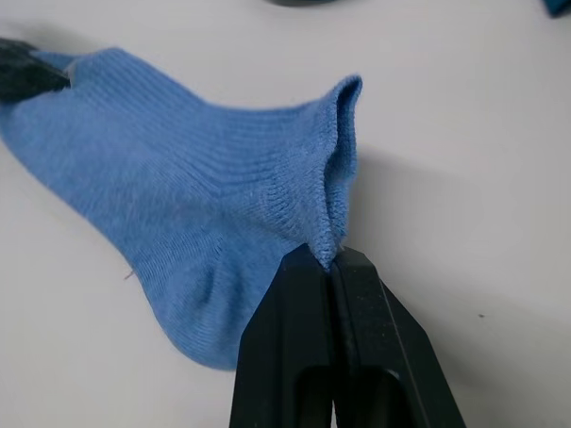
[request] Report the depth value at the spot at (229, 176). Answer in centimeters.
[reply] 14
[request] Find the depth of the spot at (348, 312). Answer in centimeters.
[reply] 6
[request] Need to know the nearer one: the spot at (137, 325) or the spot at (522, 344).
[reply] spot at (522, 344)
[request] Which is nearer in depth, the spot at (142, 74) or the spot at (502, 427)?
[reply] spot at (502, 427)
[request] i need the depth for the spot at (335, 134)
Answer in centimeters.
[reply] 10
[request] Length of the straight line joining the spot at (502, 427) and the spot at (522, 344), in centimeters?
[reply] 2
